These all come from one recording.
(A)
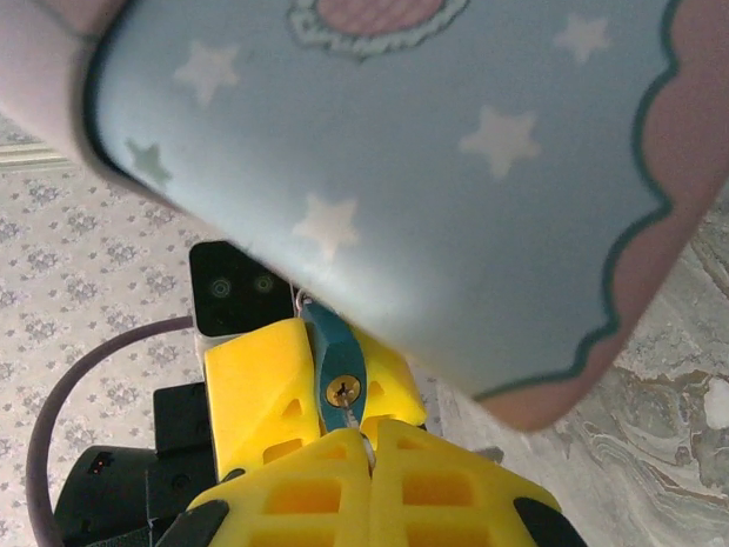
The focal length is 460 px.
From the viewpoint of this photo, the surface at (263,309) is 19.5 cm away.
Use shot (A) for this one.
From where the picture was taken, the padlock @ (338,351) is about 10.1 cm away.
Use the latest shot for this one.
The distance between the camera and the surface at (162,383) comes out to 72.8 cm.
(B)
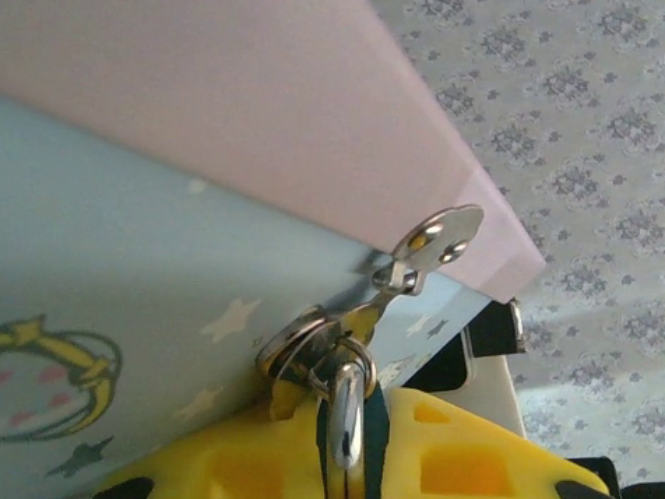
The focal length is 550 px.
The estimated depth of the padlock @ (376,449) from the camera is 7.5 cm.
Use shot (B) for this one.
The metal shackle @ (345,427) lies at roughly 7.0 cm from the camera.
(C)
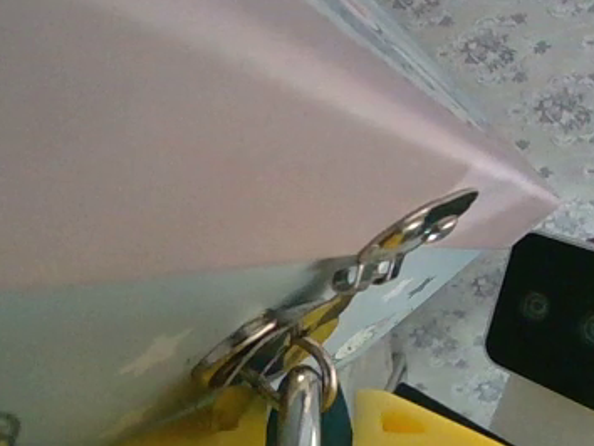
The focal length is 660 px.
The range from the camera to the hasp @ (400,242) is 8.9 cm.
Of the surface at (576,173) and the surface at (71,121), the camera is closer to the surface at (71,121).
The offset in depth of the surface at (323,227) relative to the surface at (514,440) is -12.2 cm.
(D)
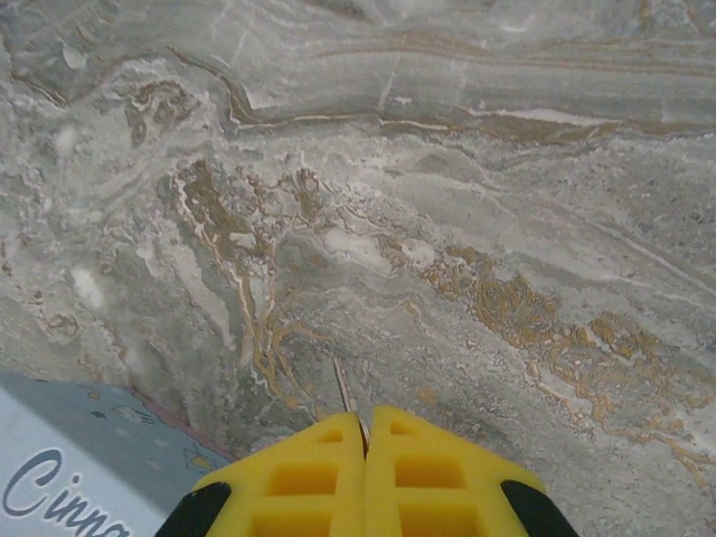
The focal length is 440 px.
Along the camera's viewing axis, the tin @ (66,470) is 13.3 cm out.
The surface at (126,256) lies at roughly 24.7 cm from the camera.
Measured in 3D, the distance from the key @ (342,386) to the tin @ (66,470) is 10.6 cm.
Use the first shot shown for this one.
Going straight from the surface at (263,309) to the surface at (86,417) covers 68.4 cm.
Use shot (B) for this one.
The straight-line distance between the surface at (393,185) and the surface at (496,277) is 5.9 cm.
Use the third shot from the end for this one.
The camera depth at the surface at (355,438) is 7.0 cm.
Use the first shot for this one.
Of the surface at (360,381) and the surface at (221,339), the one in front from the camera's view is the surface at (360,381).
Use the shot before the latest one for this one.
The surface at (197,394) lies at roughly 8.5 cm from the camera.
